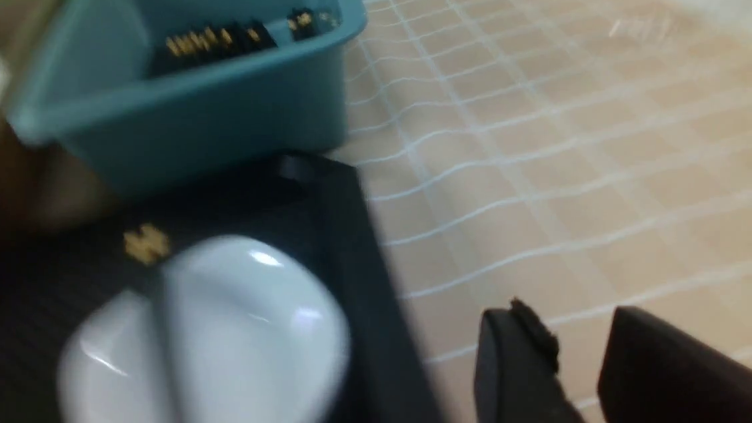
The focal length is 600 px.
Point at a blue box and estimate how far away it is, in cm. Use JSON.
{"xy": [173, 127], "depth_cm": 37.3}
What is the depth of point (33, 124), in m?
0.349
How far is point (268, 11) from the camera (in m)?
0.614
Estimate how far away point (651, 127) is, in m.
0.351
